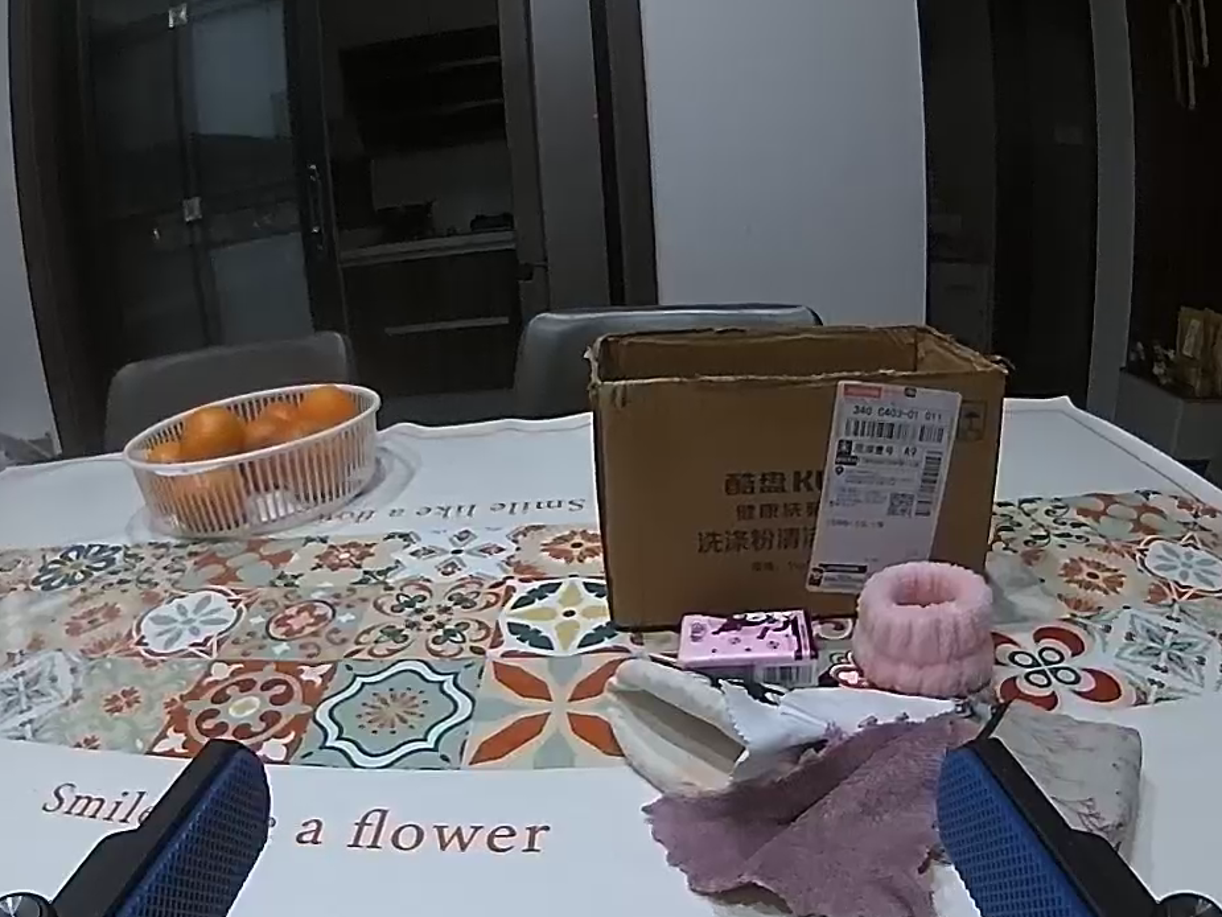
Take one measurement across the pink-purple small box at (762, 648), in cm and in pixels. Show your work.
Actual size ≈ 7.1 cm
Endpoints: (678, 648), (815, 648)
Apparent size = 815 − 678 = 137 px
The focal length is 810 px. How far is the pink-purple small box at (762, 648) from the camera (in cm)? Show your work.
Distance = focal length × actual size ÷ apparent size = 810 × 7.1 ÷ 137 = 42.0 cm
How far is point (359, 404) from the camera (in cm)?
79.6
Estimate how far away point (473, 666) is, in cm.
46.0
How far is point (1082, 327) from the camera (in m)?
2.708
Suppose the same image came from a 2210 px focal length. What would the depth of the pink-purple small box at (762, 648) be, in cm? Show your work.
Distance = focal length × actual size ÷ apparent size = 2210 × 7.1 ÷ 137 = 114.5 cm
